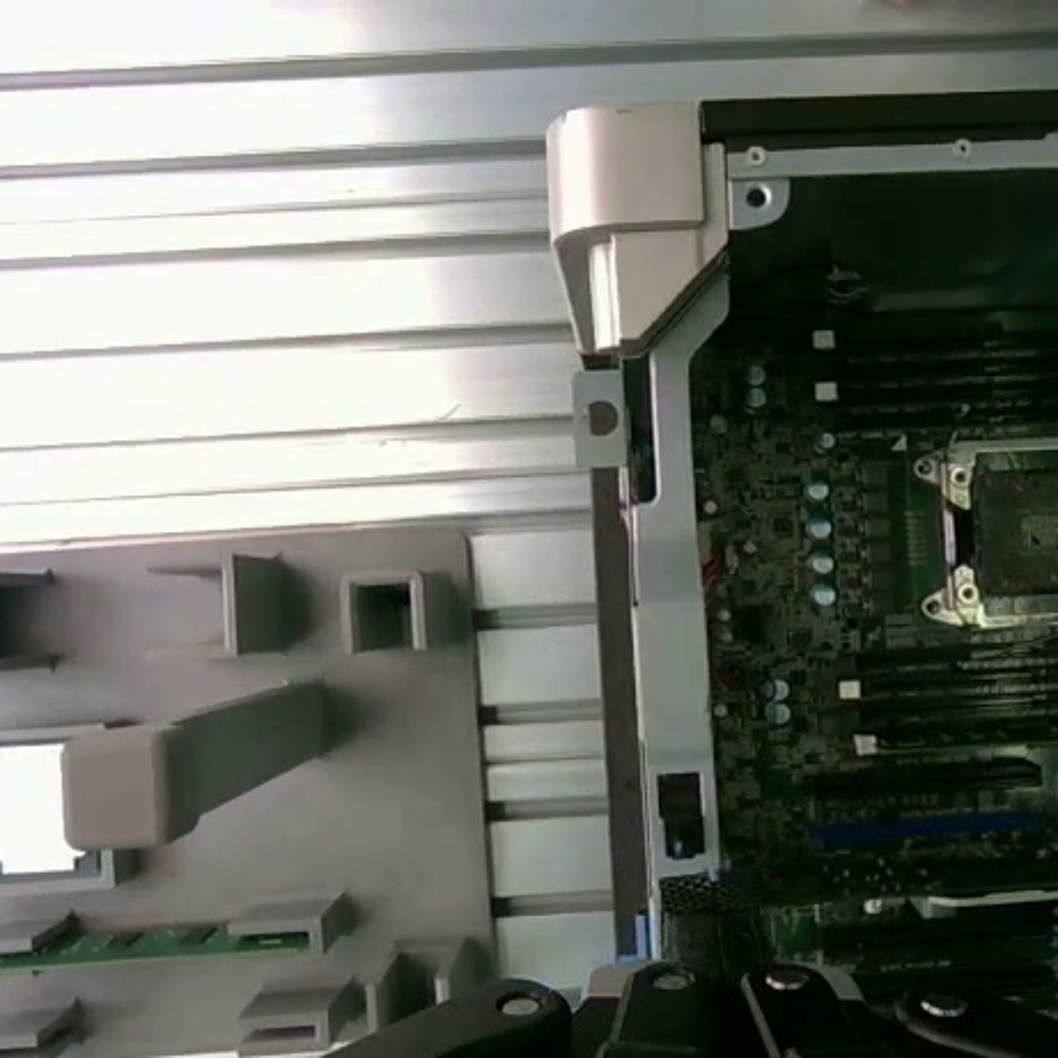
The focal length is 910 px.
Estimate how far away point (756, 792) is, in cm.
36.0
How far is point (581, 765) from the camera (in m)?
0.378
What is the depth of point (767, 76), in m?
0.390
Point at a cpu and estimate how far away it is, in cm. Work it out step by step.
Location: (28, 808)
Edges: (21, 745), (33, 873)
Size in the image = √((33 - 21)² + (873 - 745)²) = 129 px
Physical size ≈ 5.1 cm
Depth = focal length · physical size / size in the image = 910 · 5.1 / 129 = 36.0 cm
